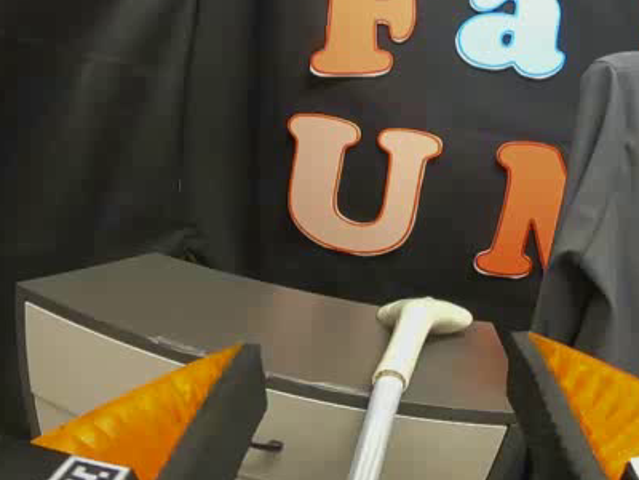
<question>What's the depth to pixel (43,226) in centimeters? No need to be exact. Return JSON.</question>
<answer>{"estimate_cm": 88}</answer>
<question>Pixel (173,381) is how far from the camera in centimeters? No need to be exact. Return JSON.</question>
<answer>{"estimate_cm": 13}</answer>
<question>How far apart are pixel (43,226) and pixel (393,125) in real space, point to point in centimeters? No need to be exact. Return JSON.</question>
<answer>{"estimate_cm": 77}</answer>
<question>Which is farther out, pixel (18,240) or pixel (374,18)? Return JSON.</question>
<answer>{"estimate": "pixel (374,18)"}</answer>
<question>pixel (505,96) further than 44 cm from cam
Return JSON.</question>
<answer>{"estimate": true}</answer>
